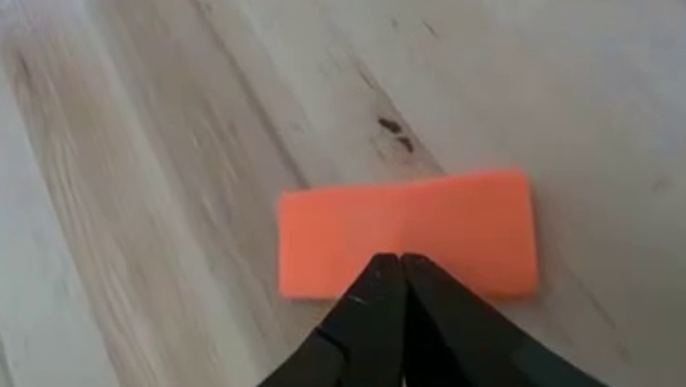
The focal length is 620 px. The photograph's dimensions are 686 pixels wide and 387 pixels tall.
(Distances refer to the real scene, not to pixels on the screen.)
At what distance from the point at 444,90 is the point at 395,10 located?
0.02 m

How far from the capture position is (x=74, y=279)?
0.17 meters

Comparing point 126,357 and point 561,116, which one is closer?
point 561,116

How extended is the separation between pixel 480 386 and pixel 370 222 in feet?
0.19

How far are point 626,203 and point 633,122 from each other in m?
0.01

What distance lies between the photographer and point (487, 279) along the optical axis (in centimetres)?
10.6

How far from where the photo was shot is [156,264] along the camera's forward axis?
158 millimetres

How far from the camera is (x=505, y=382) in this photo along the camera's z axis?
63 mm

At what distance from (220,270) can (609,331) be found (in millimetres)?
85

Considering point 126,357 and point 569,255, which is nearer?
point 569,255

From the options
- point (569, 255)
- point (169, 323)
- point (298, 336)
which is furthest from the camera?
point (169, 323)

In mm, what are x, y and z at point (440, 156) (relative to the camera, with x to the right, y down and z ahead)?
(19, -7, 118)

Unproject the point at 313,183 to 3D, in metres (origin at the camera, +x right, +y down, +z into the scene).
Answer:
(-0.006, -0.002, 0.133)

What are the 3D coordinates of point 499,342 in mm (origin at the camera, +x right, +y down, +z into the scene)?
(18, 17, 72)

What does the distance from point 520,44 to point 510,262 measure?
0.04 meters

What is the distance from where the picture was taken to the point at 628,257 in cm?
9.9

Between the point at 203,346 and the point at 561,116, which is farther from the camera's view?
the point at 203,346

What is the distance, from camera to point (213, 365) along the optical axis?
144 mm

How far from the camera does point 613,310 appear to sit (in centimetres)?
10.0

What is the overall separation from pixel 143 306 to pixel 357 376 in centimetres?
10.9

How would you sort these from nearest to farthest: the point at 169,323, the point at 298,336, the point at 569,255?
the point at 569,255
the point at 298,336
the point at 169,323

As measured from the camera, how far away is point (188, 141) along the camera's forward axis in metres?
0.15

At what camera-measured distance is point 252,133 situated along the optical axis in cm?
14.4
